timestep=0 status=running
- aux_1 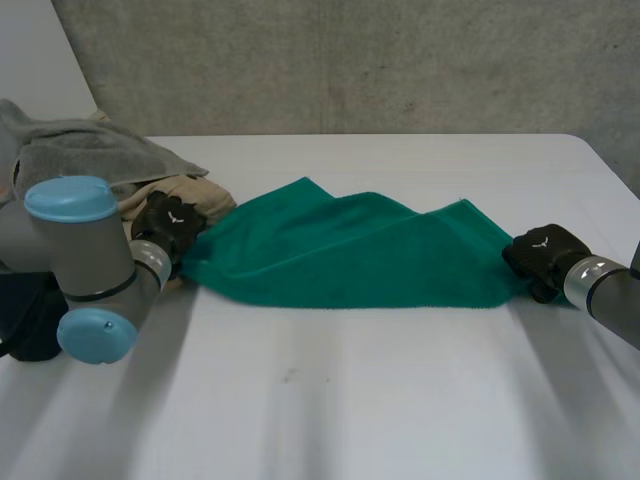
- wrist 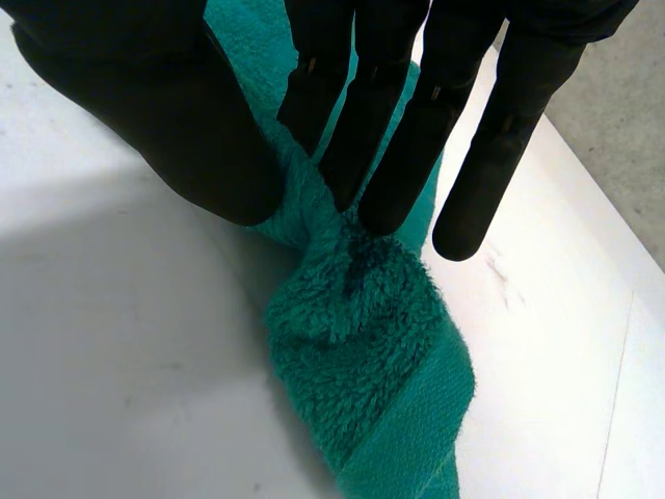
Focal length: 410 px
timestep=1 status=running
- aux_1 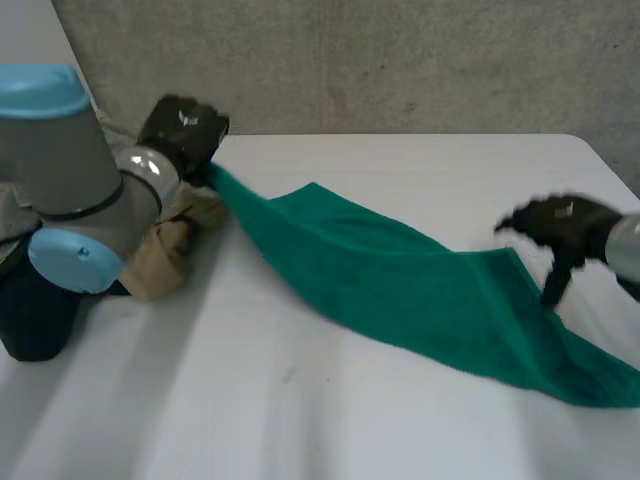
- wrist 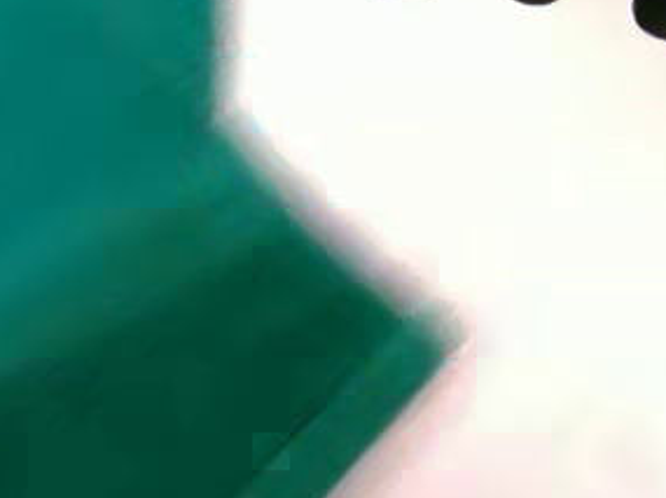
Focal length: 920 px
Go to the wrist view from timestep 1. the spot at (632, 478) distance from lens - 12.2 inches.
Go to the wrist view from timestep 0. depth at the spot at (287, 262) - 5.8 inches.
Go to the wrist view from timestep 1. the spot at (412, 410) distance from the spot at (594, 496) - 2.7 inches.
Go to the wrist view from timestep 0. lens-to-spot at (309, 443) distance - 4.9 inches.
